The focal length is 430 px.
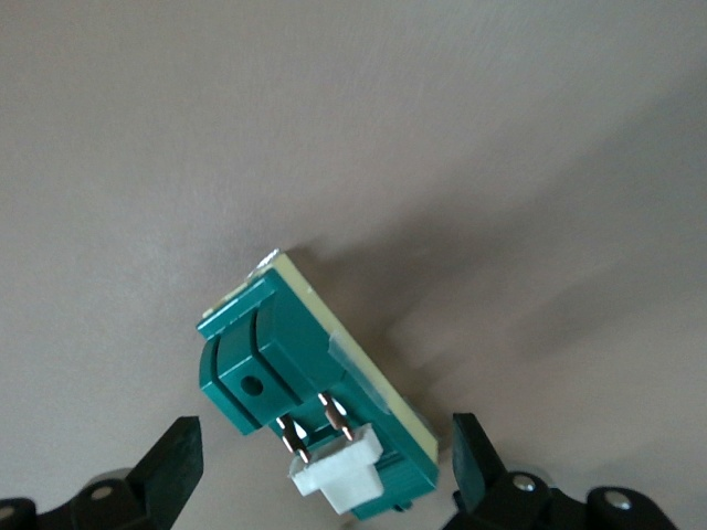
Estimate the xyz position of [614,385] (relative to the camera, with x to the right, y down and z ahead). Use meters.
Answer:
(0.111, 0.051, 0.182)

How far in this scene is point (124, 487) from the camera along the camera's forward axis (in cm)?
10.6

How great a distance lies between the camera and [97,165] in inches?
7.38

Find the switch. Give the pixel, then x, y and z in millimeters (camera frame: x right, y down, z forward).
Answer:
[289, 350], at (-24, 30, 152)

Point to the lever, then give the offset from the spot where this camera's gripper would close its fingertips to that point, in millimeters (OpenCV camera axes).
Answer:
(337, 475), offset (4, 21, 1)

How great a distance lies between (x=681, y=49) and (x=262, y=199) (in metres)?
0.159

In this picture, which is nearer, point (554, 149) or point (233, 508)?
point (554, 149)

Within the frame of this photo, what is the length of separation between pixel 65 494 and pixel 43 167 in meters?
0.204

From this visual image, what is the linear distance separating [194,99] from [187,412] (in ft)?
0.513

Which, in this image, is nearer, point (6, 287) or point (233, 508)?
point (6, 287)

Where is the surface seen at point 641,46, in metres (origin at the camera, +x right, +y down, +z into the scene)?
(0.095, -0.074, 0.142)

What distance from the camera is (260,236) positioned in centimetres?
18.6

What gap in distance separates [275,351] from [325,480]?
2.31 inches

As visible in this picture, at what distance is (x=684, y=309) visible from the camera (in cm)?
16.7

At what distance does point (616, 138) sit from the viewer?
0.498ft

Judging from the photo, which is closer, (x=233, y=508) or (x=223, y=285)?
(x=223, y=285)

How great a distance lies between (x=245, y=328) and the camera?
0.161 meters

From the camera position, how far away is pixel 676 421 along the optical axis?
0.183 meters

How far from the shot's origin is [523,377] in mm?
188
